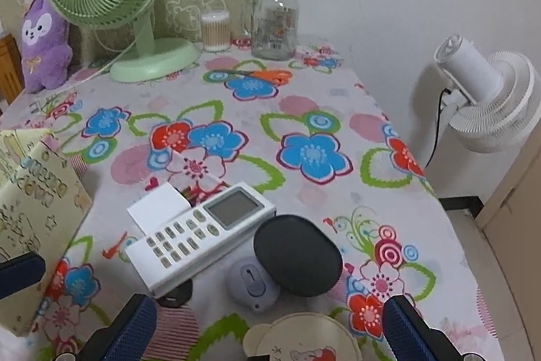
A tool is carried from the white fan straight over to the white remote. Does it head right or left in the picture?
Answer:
left
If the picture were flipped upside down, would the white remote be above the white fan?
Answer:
yes
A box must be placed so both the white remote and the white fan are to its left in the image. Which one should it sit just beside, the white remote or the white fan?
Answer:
the white fan
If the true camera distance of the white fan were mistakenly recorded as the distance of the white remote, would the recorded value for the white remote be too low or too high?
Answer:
too high
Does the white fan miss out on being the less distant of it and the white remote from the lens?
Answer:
yes
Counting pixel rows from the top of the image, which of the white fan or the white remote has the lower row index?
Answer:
the white fan
